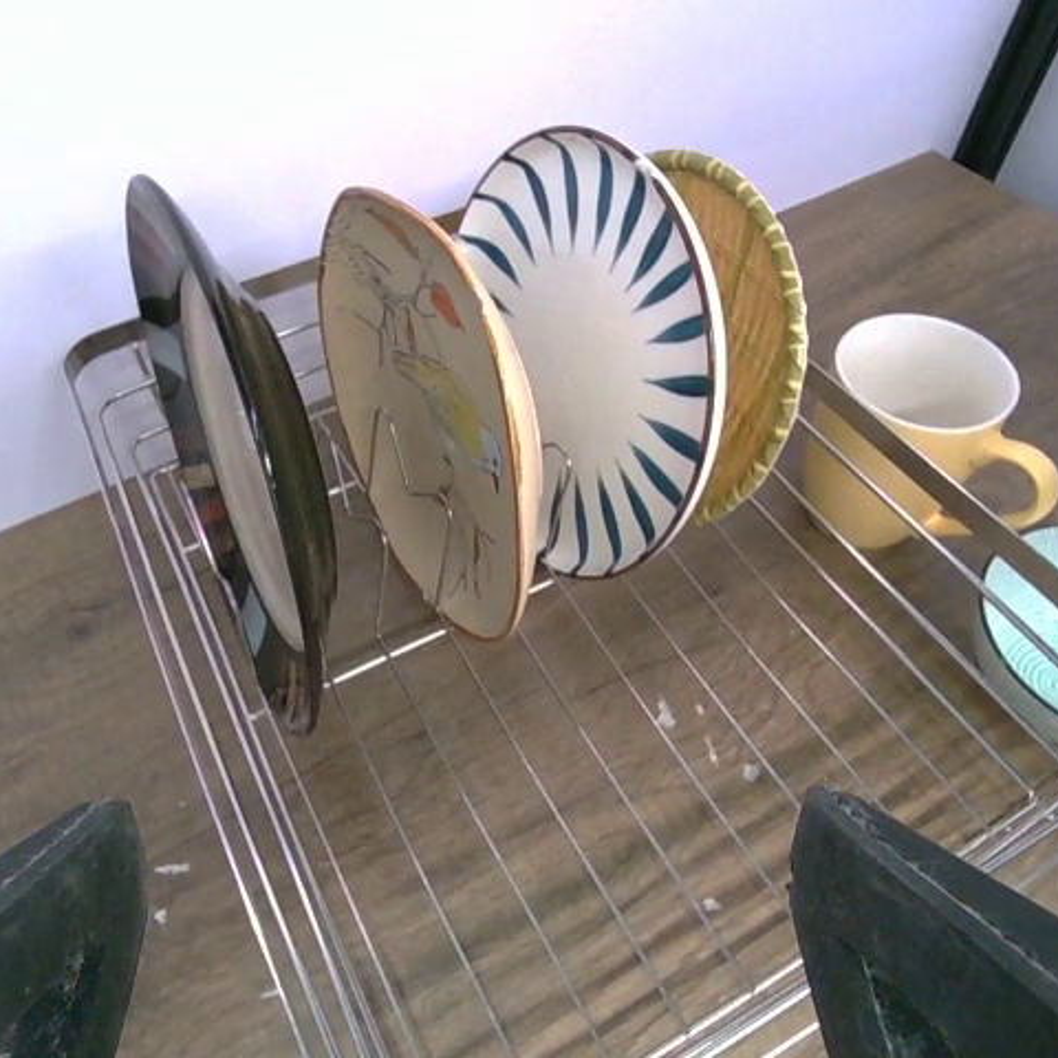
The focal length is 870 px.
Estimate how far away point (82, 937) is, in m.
0.080
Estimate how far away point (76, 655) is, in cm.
44.4
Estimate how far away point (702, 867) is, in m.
0.366
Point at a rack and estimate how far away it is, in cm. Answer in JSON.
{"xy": [514, 849], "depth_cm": 37.5}
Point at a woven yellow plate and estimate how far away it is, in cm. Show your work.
Position in the image: (750, 252)
Endpoints: (719, 159), (759, 485)
Apparent size = √((759 - 719)² + (485 - 159)²) = 328 px
True size ≈ 14.0 cm
Depth = focal length · true size / apparent size = 870 · 14.0 / 328 = 37.1 cm
